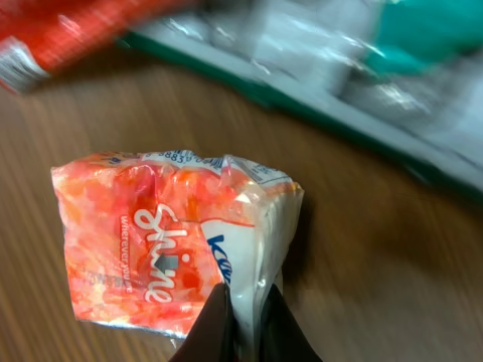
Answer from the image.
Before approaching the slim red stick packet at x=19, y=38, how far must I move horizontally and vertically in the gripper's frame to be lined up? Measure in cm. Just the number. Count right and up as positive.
[-7.2, 6.9]
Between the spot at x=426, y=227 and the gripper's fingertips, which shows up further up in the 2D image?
the spot at x=426, y=227
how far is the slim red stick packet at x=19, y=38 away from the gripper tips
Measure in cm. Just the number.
10.7
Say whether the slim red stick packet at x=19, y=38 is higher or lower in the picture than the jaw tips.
higher
